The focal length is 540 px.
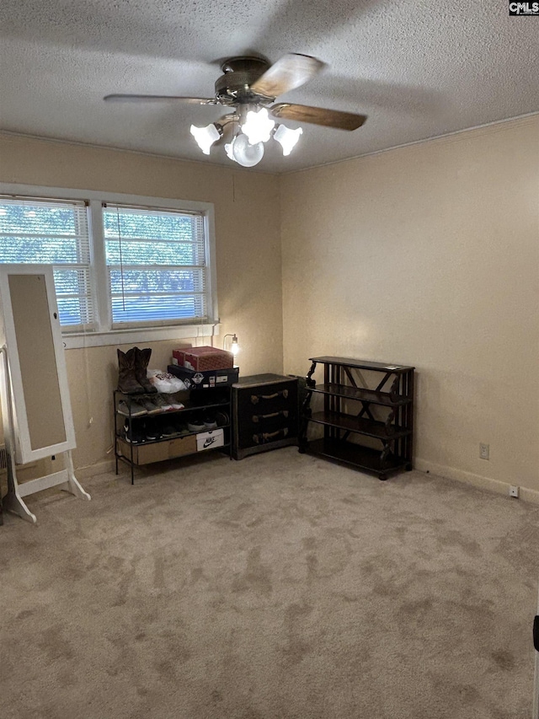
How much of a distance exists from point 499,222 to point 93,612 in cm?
334

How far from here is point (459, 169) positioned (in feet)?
12.4

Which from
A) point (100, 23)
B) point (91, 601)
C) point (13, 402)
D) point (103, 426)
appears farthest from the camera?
point (103, 426)

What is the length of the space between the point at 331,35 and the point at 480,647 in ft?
8.60

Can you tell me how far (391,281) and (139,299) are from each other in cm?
206

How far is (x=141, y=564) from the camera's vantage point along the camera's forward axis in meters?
2.87

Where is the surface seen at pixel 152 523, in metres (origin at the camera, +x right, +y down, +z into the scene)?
(-0.74, 1.03, 3.36)

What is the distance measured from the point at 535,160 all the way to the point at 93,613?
3.59 metres

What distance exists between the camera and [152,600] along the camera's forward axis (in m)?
2.55

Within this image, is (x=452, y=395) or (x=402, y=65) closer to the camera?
(x=402, y=65)

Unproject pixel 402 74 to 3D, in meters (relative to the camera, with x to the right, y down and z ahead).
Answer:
(0.67, -1.43, 2.70)

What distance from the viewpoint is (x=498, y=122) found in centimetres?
350

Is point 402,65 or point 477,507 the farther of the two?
point 477,507

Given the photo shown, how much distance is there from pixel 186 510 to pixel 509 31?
3116 mm

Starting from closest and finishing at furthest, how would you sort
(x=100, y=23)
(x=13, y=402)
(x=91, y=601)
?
(x=100, y=23) < (x=91, y=601) < (x=13, y=402)

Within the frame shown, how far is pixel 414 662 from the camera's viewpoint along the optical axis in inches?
82.8

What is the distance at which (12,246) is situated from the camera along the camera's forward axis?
3.74 m

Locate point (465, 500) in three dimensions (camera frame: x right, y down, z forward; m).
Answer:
(1.33, 0.96, 3.65)

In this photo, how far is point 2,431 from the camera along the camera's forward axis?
12.0 ft

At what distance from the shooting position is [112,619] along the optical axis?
2.41m

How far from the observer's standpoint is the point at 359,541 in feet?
10.1

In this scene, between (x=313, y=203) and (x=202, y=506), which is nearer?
(x=202, y=506)

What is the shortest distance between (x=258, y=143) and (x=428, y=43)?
854mm
